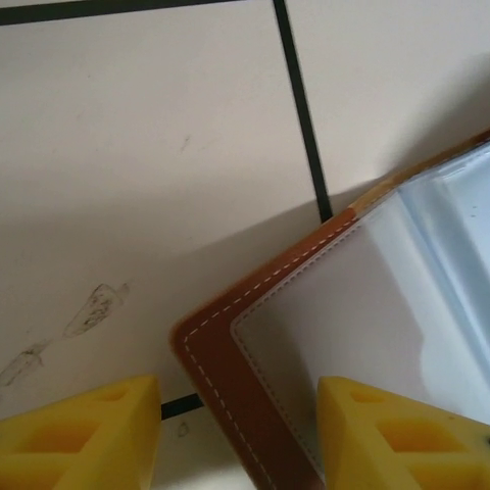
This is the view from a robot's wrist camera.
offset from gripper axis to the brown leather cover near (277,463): Right: 1.0 cm; down: 2.5 cm.
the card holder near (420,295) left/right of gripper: Right.
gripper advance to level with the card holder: 3.2 cm.
